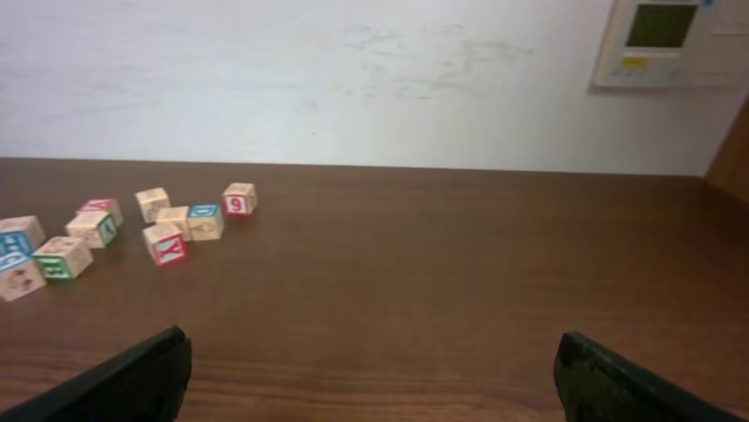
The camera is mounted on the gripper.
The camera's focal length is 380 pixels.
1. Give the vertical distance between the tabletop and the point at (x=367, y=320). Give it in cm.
0.0
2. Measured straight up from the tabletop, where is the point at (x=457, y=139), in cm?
5.1
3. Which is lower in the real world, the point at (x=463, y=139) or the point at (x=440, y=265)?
point at (x=440, y=265)
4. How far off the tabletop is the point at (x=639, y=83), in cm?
14.9
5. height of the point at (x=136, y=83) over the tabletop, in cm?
12.4
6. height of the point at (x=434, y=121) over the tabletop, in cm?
7.9
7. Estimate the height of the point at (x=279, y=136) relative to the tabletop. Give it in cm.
4.7
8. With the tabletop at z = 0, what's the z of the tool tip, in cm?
17.2
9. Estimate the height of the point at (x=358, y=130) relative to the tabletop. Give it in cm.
6.1
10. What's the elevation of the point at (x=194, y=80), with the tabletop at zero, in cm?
13.0
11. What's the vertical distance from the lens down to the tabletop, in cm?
24.9
